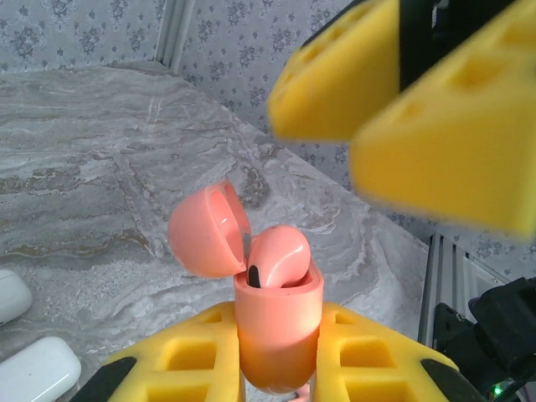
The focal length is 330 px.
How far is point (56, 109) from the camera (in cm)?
47.7
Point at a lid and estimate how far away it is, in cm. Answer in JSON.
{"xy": [209, 229], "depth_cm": 6.7}
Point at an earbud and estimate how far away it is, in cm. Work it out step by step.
Pixel: (280, 255)
Edges: (249, 256), (310, 256)
Apparent size = 310 − 249 = 61 px
Physical size ≈ 1.5 cm
Distance = focal length × physical size / apparent size = 330 × 1.5 / 61 = 8.1 cm
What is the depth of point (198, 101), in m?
0.68
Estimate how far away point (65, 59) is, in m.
0.58
